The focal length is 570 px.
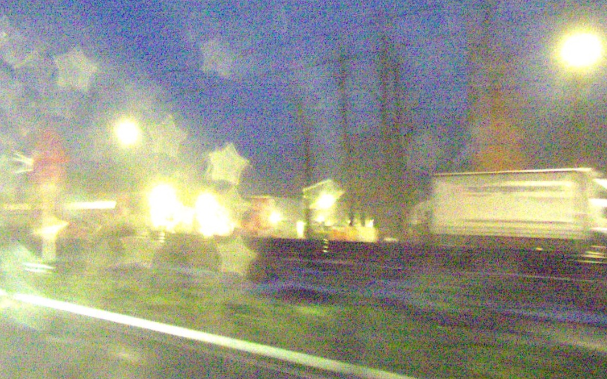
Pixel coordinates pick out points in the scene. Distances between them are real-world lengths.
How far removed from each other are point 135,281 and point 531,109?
669cm

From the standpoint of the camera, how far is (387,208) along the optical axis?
179 ft

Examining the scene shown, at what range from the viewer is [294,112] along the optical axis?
65352 millimetres

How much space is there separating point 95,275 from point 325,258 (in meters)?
5.11

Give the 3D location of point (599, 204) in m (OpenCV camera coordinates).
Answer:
(13.08, 0.66, 26.27)

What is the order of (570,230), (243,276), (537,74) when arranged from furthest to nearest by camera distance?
1. (570,230)
2. (243,276)
3. (537,74)

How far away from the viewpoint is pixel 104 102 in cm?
1092

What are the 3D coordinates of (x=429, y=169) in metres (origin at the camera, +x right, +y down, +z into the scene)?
(6.64, -1.03, 30.73)

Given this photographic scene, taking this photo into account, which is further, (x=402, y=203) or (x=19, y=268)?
(x=402, y=203)

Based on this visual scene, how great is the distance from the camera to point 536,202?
90.7 feet

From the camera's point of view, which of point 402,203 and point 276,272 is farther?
point 402,203

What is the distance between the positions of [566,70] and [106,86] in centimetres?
4836

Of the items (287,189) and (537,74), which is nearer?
(537,74)

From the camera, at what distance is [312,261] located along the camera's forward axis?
12.4 meters

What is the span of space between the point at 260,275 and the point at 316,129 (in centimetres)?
5592

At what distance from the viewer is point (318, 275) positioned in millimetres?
10897

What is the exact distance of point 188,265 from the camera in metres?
12.7

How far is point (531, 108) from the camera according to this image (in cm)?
653

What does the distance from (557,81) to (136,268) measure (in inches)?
1898

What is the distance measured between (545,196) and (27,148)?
23661 millimetres

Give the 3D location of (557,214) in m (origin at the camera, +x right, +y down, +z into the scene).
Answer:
(11.64, 1.11, 27.08)

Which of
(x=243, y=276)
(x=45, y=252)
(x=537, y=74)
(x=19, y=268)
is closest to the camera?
(x=537, y=74)

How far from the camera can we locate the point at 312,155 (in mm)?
64348
